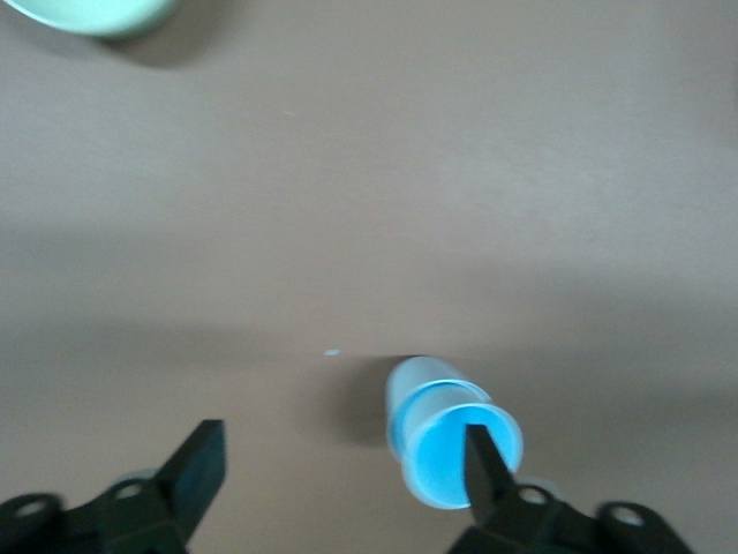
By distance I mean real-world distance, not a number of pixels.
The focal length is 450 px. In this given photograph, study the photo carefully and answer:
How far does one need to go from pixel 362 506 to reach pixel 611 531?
0.36 meters

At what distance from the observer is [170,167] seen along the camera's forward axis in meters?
0.35

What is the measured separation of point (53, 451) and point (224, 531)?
16.4 cm

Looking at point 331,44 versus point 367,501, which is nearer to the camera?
point 331,44

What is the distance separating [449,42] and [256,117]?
0.17m

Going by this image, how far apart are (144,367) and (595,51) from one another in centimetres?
46.0

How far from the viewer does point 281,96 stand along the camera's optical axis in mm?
350

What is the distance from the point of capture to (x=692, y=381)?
0.43 meters

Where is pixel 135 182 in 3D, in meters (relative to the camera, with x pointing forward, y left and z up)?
(0.350, 0.187, 0.078)

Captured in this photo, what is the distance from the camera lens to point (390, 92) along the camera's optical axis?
35.7 cm

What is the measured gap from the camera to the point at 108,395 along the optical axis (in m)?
0.38

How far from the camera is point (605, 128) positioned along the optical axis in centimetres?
37.8

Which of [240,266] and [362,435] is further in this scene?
[362,435]

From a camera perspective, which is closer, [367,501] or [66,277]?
[66,277]

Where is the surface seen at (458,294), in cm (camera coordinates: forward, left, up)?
(39.1, -7.5, -1.1)

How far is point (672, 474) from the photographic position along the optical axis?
17.48 inches

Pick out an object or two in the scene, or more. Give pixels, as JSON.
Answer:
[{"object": "pale green bowl", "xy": [85, 13]}]

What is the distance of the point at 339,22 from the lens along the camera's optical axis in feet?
1.13
